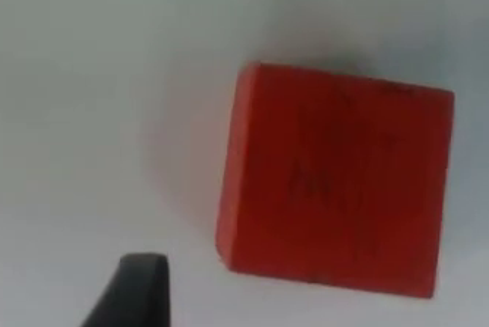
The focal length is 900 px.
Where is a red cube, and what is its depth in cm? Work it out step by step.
Position in the image: (337, 178)
Opposite edges: (321, 283), (350, 75)
Size in pixels = √((350 − 321)² + (283 − 75)²) = 210 px
Physical size ≈ 4.9 cm
Distance from the camera = focal length × physical size ÷ size in pixels = 900 × 4.9 ÷ 210 = 21.0 cm
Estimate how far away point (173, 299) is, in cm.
25.3
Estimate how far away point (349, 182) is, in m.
0.21
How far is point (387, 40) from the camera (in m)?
0.26
